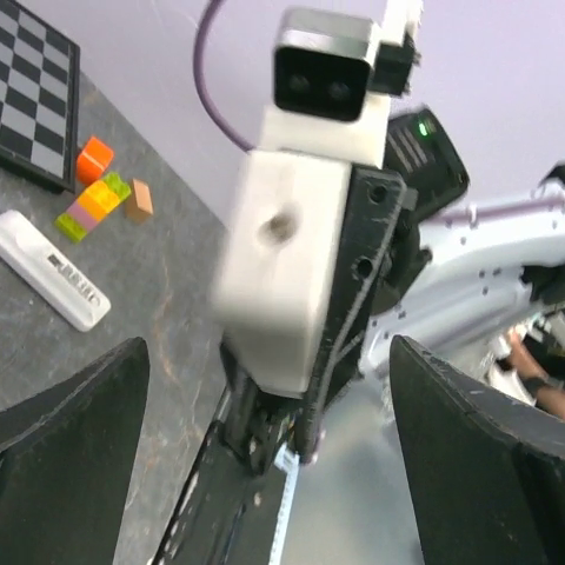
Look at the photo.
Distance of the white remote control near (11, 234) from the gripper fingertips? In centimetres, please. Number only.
39.6

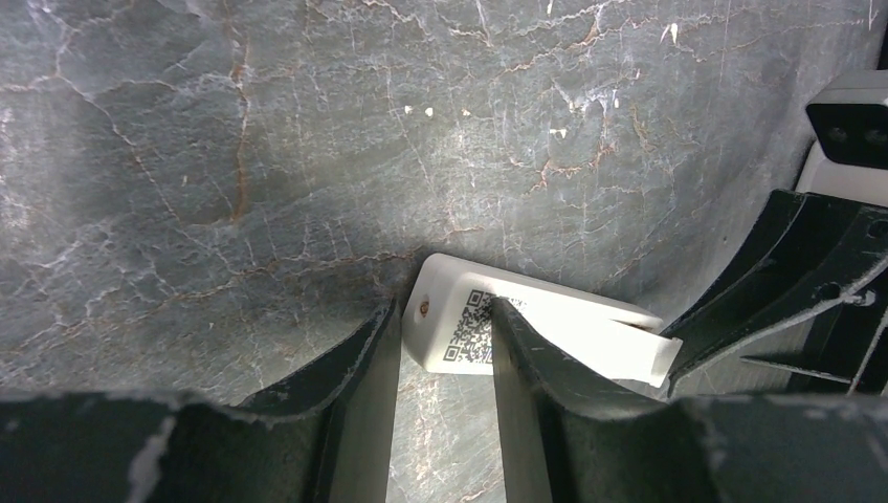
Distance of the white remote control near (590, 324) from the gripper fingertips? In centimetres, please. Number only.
6.9

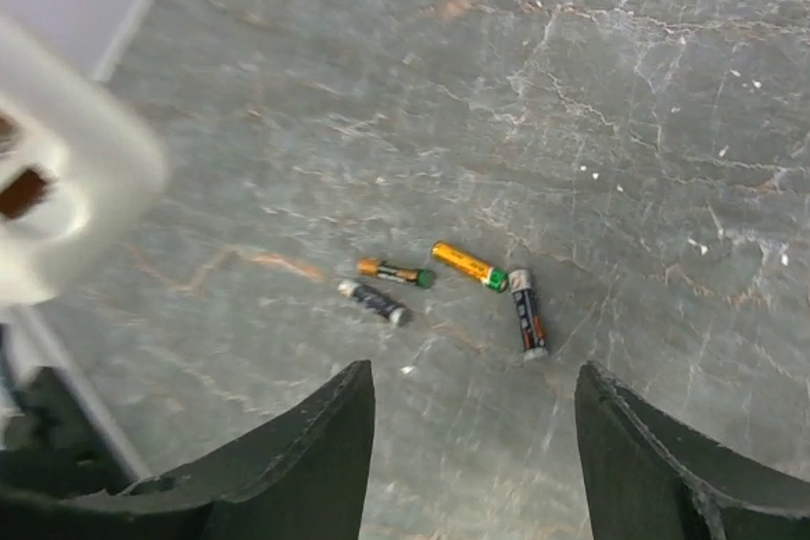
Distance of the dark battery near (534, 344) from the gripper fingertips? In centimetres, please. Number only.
12.2

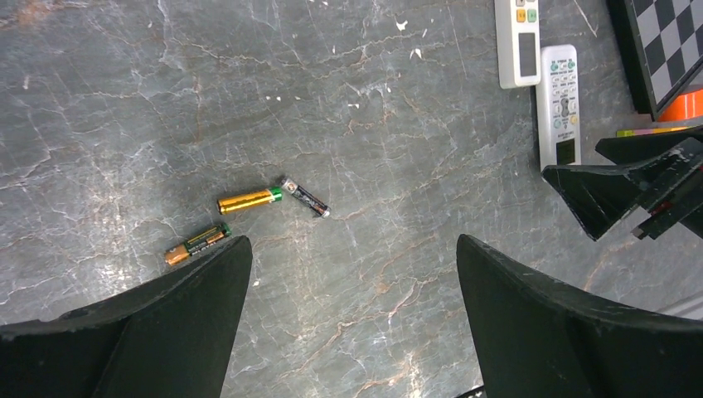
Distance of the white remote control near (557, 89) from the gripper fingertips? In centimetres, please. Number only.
30.0

